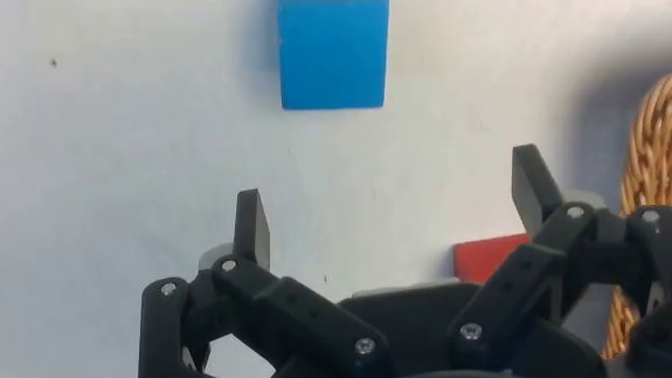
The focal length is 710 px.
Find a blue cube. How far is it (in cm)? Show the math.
Pixel: (332, 47)
Edges: (279, 49), (386, 49)
Span in the image = 386 - 279 = 107 px
True span ≈ 4.7 cm
Depth = focal length * true span / span in the image = 710 * 4.7 / 107 = 31.2 cm
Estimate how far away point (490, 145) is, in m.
0.41
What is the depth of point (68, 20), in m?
0.36
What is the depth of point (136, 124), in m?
0.39
